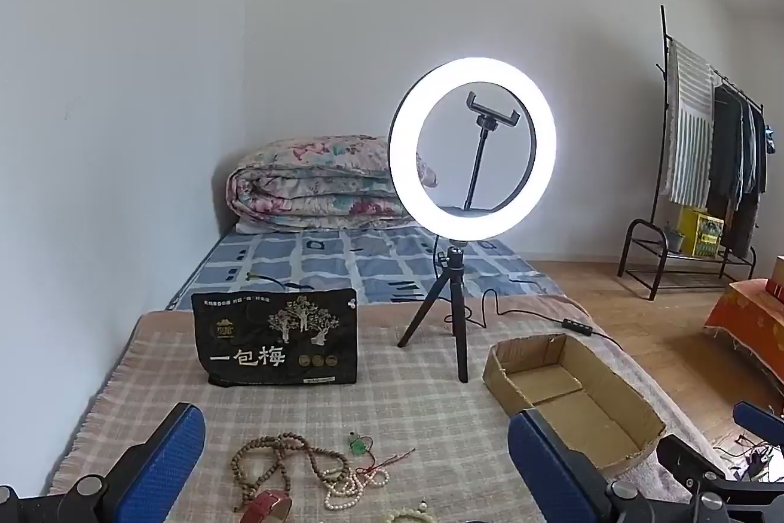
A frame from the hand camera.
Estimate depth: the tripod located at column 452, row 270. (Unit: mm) 540
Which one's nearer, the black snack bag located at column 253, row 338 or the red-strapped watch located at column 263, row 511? red-strapped watch
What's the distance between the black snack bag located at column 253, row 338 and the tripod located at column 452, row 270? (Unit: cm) 30.9
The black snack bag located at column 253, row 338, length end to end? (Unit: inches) 9.3
